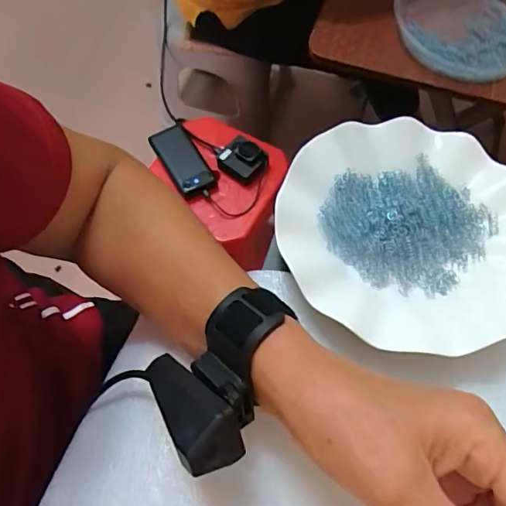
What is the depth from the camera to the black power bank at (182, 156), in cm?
91.3
